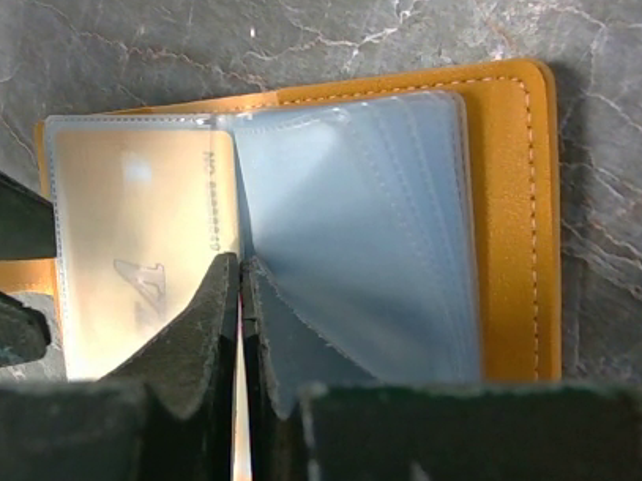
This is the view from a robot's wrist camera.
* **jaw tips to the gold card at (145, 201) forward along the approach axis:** 0.7 in
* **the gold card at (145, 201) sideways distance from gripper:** Left 1.0 in
